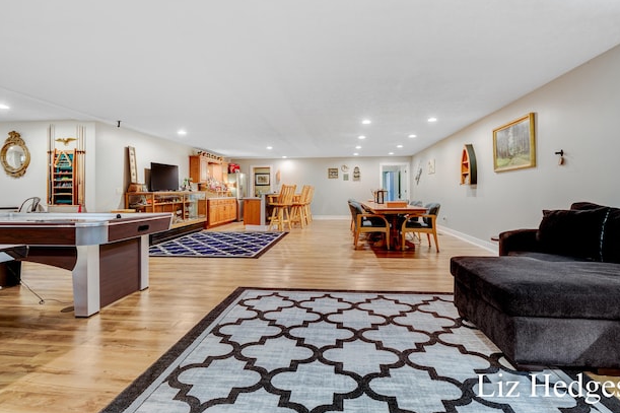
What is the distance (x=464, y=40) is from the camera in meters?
2.76

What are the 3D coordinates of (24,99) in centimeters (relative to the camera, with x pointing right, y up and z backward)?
(-400, 149, -442)

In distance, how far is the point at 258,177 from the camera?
476 inches

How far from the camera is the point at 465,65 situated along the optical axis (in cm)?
332

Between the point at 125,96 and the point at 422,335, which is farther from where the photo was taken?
the point at 125,96

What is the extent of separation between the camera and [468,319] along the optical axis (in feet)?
7.30

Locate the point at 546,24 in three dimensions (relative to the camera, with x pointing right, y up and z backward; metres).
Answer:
(1.85, 1.42, -2.51)

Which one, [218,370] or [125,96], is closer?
[218,370]

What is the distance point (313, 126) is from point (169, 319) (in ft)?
15.5

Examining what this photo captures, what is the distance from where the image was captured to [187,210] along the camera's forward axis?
8.04 metres

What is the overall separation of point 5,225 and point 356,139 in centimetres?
668

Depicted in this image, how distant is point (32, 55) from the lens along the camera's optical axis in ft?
9.91

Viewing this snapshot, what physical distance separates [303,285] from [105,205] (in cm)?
468

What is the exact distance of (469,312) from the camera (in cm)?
217

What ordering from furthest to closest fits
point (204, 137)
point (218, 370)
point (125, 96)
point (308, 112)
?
point (204, 137)
point (308, 112)
point (125, 96)
point (218, 370)

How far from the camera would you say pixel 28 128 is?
5809mm

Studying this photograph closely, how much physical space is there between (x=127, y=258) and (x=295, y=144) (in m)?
6.15

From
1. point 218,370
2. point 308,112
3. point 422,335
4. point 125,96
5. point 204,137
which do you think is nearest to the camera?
point 218,370

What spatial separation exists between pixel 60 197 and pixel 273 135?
4236mm

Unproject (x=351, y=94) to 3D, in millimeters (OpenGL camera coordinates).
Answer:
(556, 1499, -4284)

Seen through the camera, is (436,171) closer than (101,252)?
No

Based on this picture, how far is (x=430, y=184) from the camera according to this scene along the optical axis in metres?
9.07

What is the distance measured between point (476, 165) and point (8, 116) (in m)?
8.26
